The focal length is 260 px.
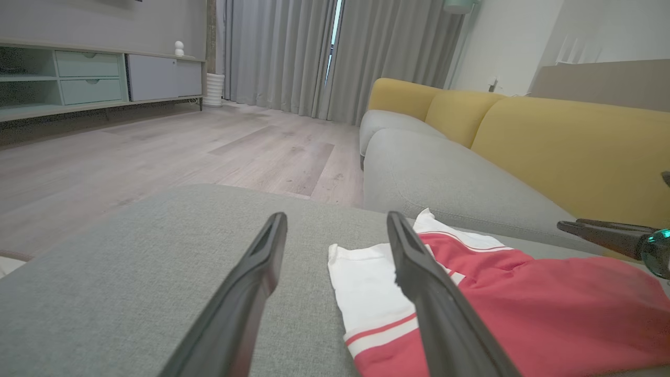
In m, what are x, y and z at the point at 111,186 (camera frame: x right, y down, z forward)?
(-0.930, -0.060, 1.037)

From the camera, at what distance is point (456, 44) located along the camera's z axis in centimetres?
307.8

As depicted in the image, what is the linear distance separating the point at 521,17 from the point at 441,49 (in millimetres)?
1429

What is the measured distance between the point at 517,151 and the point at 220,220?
125.2cm

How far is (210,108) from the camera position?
284.2cm

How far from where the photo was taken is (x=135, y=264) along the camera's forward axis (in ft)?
0.788

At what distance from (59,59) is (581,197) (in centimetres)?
237.1

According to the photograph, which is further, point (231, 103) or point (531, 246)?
point (231, 103)

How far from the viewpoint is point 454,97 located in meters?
1.968

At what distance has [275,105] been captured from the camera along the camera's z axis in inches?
139.51

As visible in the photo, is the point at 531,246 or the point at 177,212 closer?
the point at 177,212

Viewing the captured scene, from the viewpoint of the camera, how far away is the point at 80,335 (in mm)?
174

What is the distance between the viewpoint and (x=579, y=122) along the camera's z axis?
83.1 cm

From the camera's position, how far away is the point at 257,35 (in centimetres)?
321.6

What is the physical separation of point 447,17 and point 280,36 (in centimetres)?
205.4

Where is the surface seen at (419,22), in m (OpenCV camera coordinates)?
(1.008, -2.141, 3.022)

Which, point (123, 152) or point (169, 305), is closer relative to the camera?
point (169, 305)
